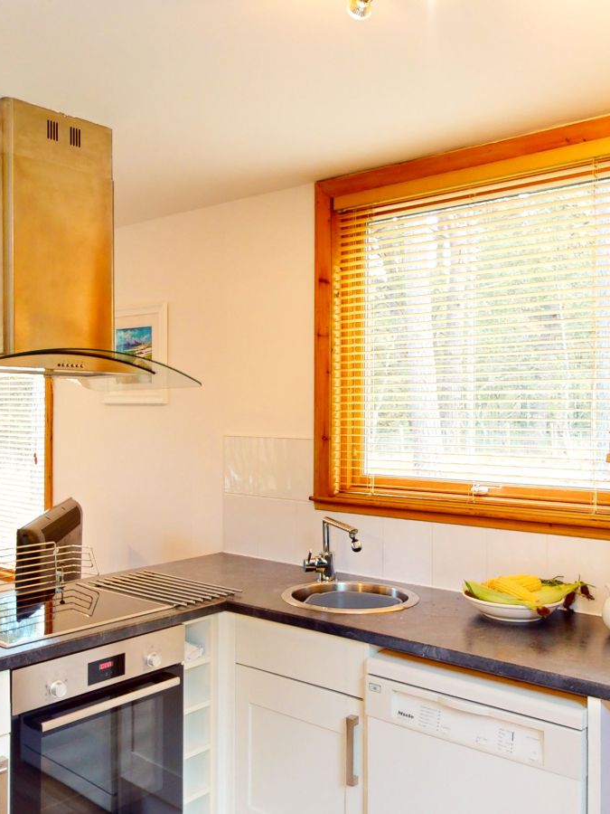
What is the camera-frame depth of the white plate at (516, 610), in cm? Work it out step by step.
Edge pixels: (461, 594), (563, 604)
Actual size across the view ≈ 28.9 cm
Size in the image = √((563 - 461)² + (604 - 594)²) = 102 px
Focal length ≈ 720 px
Distance = focal length · actual size / size in the image = 720 · 28.9 / 102 = 204.0 cm
